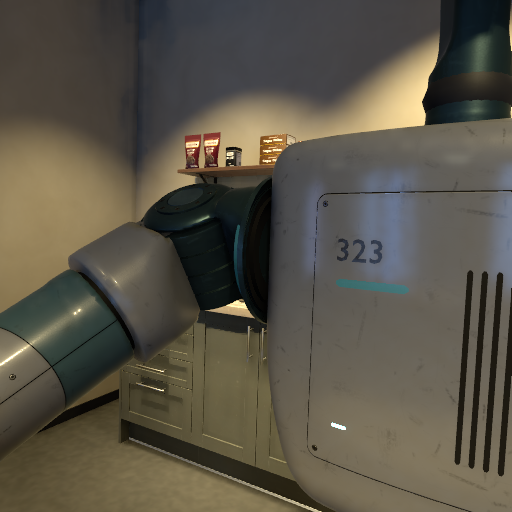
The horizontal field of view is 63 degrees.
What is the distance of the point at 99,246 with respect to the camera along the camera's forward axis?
35.3cm

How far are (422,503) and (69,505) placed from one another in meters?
2.10

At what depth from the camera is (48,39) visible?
7.945 feet

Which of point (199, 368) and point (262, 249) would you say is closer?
point (262, 249)

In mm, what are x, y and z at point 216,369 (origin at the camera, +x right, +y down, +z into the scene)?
(-197, 566, 2066)

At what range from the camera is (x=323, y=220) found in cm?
31.1

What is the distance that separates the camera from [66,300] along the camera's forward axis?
324 millimetres

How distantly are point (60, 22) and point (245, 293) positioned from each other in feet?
9.26

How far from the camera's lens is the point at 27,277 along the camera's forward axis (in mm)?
2400

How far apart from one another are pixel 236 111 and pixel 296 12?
2.132ft

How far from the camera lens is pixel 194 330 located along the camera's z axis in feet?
6.94

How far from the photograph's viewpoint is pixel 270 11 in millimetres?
2477

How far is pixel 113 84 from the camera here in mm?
2843

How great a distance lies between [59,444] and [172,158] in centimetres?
191.9

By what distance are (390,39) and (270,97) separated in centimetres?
72.3

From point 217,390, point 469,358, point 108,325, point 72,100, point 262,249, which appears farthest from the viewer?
point 72,100

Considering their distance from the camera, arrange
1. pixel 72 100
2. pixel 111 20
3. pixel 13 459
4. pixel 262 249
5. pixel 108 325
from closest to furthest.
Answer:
pixel 108 325 < pixel 262 249 < pixel 13 459 < pixel 72 100 < pixel 111 20

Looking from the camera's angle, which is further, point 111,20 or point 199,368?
point 111,20

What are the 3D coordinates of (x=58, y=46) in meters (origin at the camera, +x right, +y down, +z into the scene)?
(-1.181, -1.253, 2.478)

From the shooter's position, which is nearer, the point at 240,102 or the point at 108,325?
the point at 108,325

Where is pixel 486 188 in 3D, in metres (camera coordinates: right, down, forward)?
(0.141, -0.041, 0.253)

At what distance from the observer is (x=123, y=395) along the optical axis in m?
2.39

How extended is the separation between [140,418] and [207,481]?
20.58 inches
